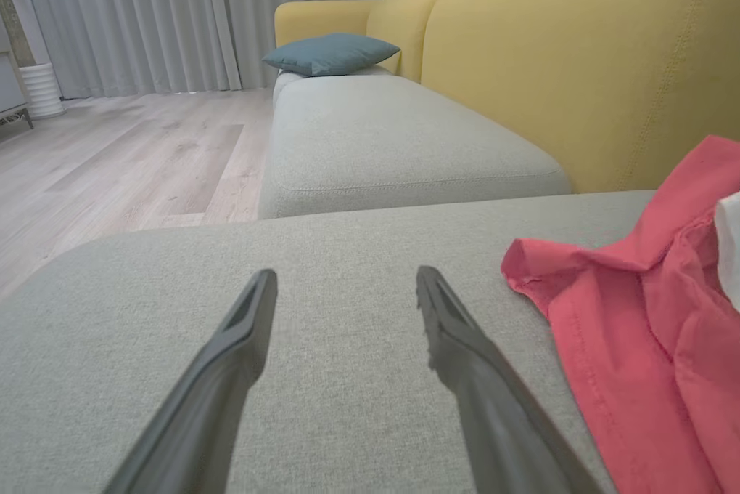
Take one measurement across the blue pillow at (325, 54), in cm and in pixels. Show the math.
Actual size ≈ 65.0 cm
Edge pixels: (263, 58), (399, 51)
Size in the image = sqrt((399 - 263)^2 + (58 - 51)^2) = 136 px
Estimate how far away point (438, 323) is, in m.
0.082
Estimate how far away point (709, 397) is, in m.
0.175
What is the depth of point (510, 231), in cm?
35.6
